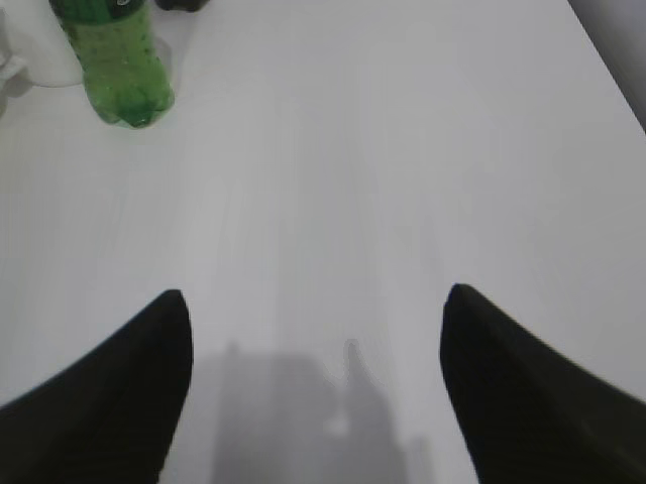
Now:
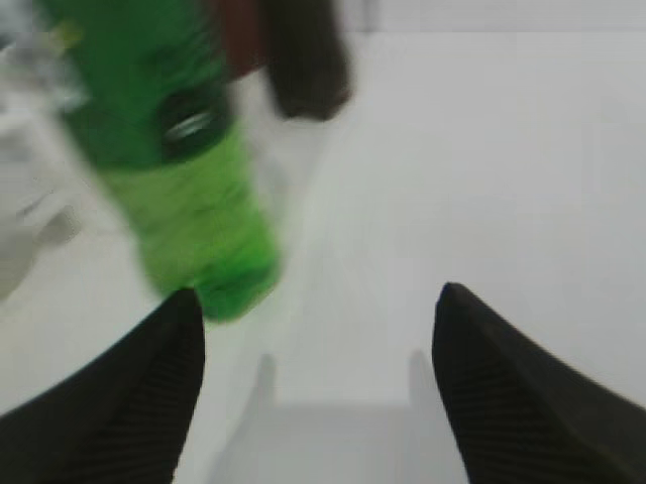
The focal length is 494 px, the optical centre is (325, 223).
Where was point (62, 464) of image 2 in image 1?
on the gripper
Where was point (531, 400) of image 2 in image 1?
on the gripper
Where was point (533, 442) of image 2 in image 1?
on the gripper
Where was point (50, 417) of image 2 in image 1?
on the gripper
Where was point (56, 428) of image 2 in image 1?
on the gripper
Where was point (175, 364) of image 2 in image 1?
on the gripper
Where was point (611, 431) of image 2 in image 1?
on the gripper
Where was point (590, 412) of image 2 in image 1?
on the gripper
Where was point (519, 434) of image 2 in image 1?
on the gripper
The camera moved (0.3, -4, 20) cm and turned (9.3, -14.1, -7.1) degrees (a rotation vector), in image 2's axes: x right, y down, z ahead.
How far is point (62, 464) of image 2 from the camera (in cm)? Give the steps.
In image 1: it moves with the camera, so can't triangulate
Depth by eye ≈ 5.9 cm
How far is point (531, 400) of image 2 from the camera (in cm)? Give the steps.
In image 1: it moves with the camera, so can't triangulate
Depth by eye ≈ 7.3 cm
